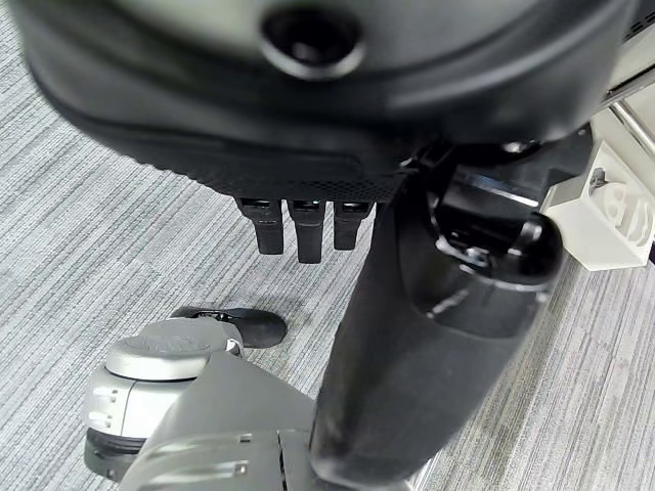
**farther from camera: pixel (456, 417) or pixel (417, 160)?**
pixel (456, 417)

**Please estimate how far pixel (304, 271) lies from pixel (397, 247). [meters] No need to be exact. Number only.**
0.59

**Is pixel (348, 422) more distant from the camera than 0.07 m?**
Yes

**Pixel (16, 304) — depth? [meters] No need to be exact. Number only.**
0.50

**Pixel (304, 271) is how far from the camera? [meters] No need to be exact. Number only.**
0.65

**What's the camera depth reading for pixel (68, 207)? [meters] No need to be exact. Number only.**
0.54

